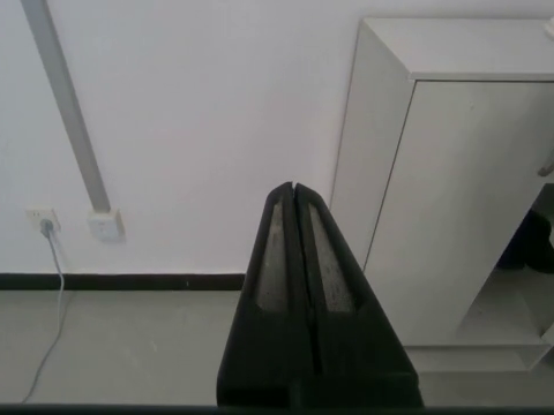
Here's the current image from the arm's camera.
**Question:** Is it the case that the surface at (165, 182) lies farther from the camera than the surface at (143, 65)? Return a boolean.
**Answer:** True

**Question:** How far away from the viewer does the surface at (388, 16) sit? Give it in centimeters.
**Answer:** Approximately 62.6 cm.

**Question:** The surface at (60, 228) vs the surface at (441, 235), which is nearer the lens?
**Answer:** The surface at (441, 235).

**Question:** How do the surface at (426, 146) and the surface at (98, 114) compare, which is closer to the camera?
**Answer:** The surface at (426, 146).

